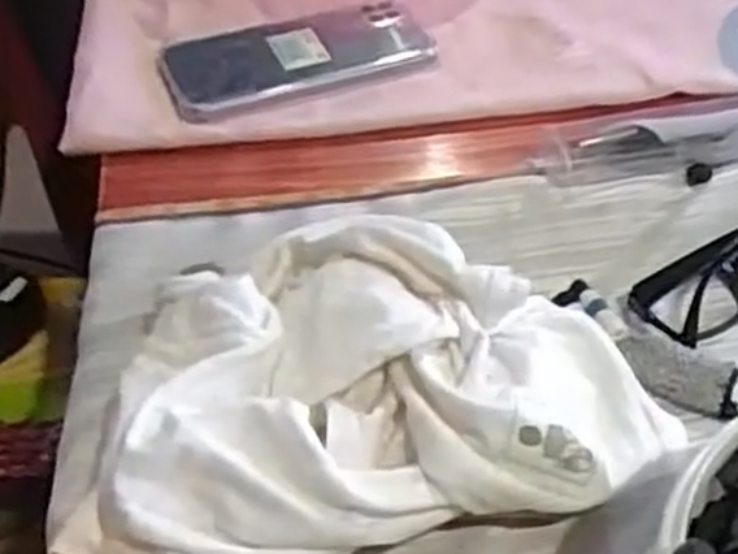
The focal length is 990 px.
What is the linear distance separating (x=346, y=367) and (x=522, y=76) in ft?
1.121

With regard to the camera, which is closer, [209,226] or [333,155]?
[209,226]

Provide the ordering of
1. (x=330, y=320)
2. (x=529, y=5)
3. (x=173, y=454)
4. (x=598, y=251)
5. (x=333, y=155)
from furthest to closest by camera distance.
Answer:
(x=529, y=5) → (x=333, y=155) → (x=598, y=251) → (x=330, y=320) → (x=173, y=454)

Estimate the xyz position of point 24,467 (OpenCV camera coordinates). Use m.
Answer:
(-0.260, 0.144, 0.790)

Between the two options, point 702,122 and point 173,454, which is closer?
point 173,454

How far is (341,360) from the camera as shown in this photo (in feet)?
1.292

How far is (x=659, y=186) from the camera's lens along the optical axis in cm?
53.3

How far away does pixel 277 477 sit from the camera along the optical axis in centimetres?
36.4

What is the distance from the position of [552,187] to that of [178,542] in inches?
11.42

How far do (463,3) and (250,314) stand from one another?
0.441m

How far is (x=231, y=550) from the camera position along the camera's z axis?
35.8 cm

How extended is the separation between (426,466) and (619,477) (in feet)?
0.260

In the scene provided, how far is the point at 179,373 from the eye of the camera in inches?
16.06

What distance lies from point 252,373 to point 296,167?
232 mm

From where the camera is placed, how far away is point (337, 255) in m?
0.451

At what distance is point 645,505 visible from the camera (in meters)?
0.398

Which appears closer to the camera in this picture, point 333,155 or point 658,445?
point 658,445

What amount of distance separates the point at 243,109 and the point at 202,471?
352mm

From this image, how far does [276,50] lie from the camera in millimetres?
695

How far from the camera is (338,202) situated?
56.7cm

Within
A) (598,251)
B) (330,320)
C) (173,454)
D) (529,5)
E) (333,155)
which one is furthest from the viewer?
(529,5)

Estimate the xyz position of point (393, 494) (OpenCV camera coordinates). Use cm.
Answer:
(0.9, 8.0, 36.7)

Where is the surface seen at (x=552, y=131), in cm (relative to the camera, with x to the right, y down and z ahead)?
(11.1, -8.8, 59.1)
